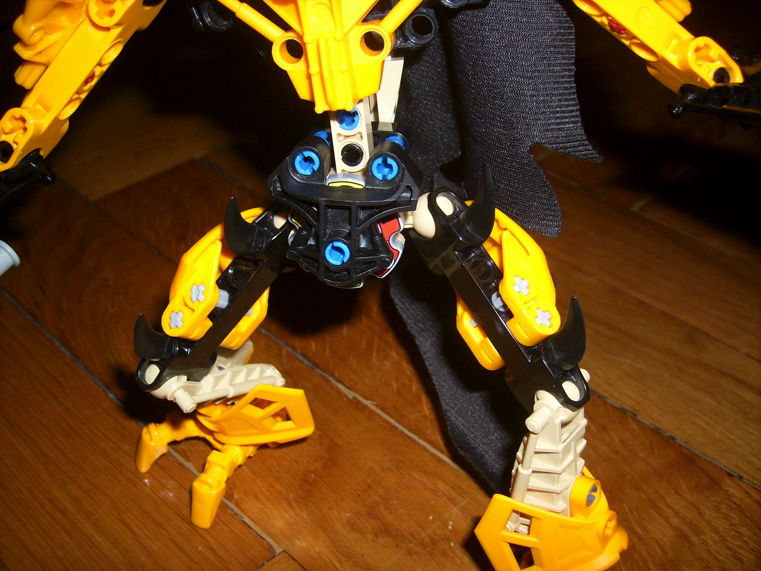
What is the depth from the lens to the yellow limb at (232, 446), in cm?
18.3
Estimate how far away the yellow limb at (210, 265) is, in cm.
17.1
